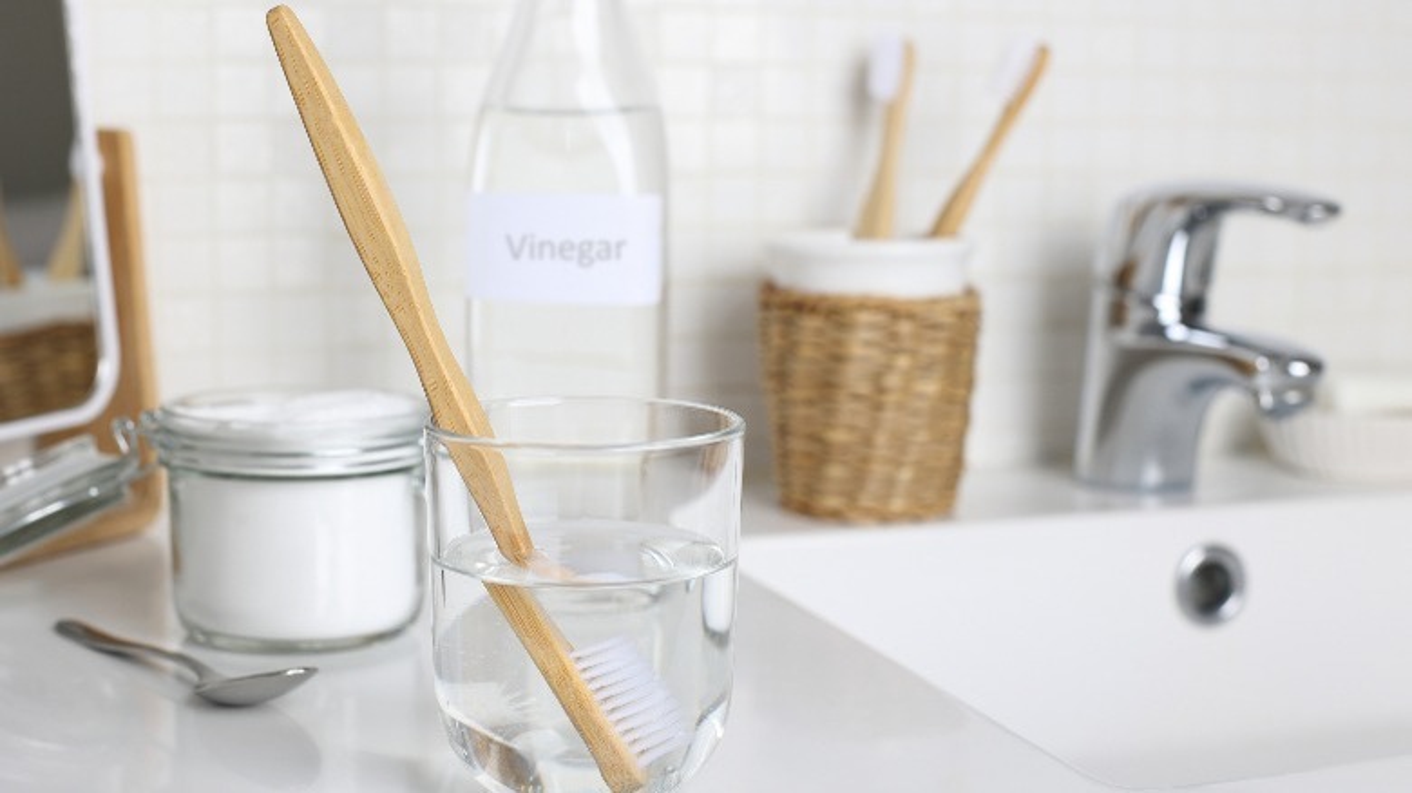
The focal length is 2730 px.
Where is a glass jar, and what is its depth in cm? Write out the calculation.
Pixel: (294, 515)
Edges: (185, 399), (399, 630)
Size in the image = √((399 - 185)² + (630 - 399)²) = 315 px
Physical size ≈ 10.8 cm
Depth = focal length · physical size / size in the image = 2730 · 10.8 / 315 = 93.6 cm
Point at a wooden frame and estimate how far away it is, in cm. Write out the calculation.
Pixel: (131, 353)
Edges: (113, 538), (127, 133)
Size in the image = √((127 - 113)² + (538 - 133)²) = 405 px
Physical size ≈ 16.3 cm
Depth = focal length · physical size / size in the image = 2730 · 16.3 / 405 = 109.9 cm
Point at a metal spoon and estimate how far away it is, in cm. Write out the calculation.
Pixel: (203, 672)
Edges: (55, 629), (288, 690)
Size in the image = √((288 - 55)² + (690 - 629)²) = 241 px
Physical size ≈ 7.8 cm
Depth = focal length · physical size / size in the image = 2730 · 7.8 / 241 = 88.4 cm
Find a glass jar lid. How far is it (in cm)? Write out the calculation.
Pixel: (290, 433)
Edges: (145, 433), (420, 429)
Size in the image = √((420 - 145)² + (433 - 429)²) = 275 px
Physical size ≈ 9.4 cm
Depth = focal length · physical size / size in the image = 2730 · 9.4 / 275 = 93.3 cm
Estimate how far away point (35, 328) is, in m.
1.053
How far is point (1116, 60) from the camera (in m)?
1.313
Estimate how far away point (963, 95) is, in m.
1.276
